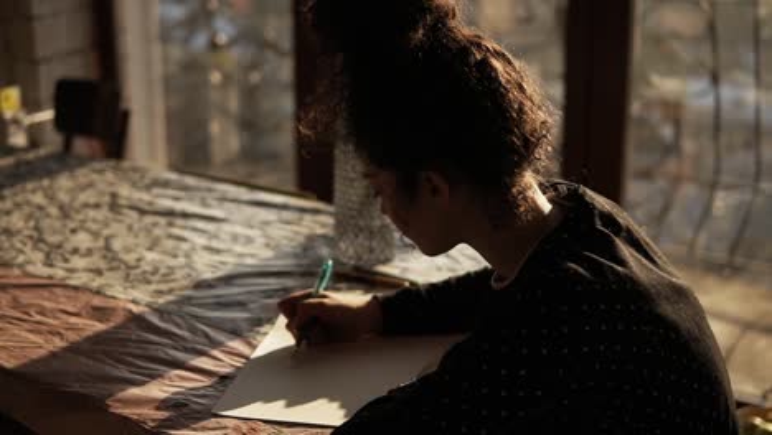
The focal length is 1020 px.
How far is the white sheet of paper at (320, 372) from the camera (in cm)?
126.9
